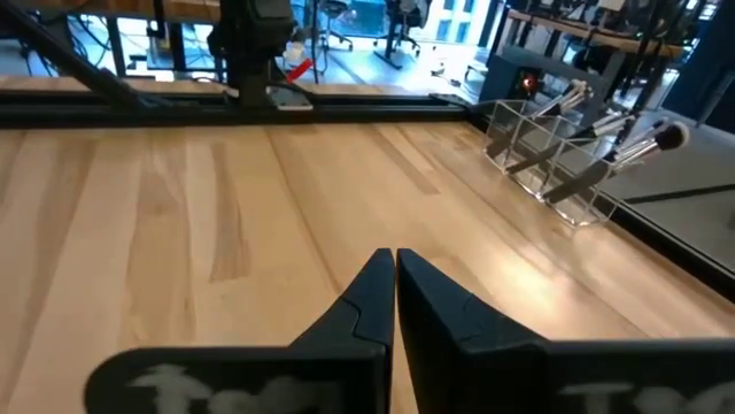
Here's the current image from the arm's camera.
> Depth-wise, how much farther is the spot at (485,30) than the spot at (578,257) in mm?
~4154mm.
> Now find how far the spot at (102,71) is from the spot at (687,168). (in mm)
~3894mm.
> whats closer to the camera the spot at (687,168) or the spot at (163,160)
The spot at (163,160).
